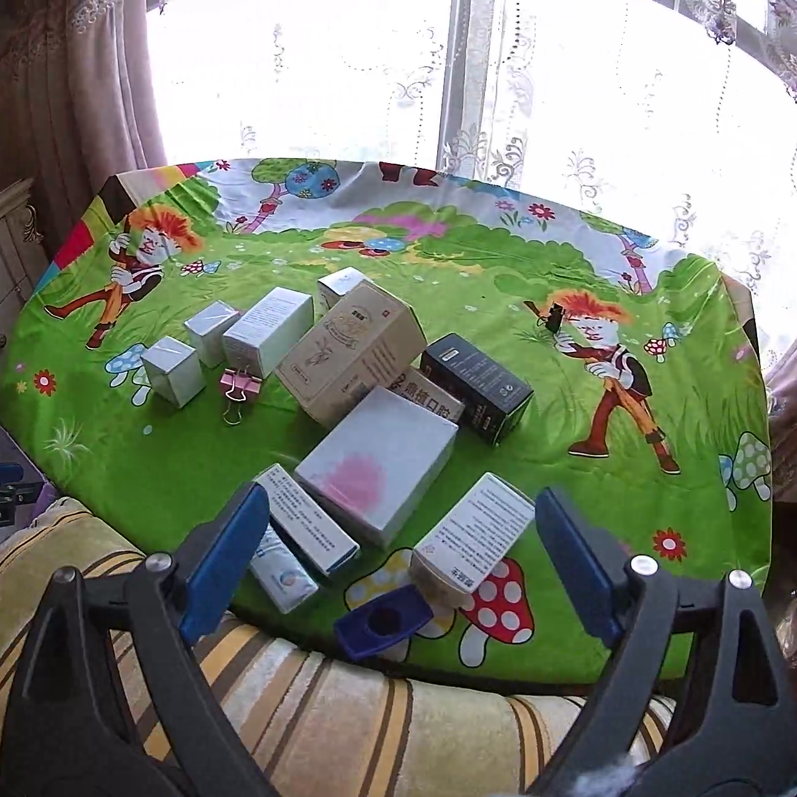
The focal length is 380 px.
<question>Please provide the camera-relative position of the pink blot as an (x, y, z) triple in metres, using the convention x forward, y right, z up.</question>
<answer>(0.212, -0.027, -0.060)</answer>
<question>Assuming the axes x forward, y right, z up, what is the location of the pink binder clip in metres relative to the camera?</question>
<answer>(0.273, -0.125, -0.004)</answer>
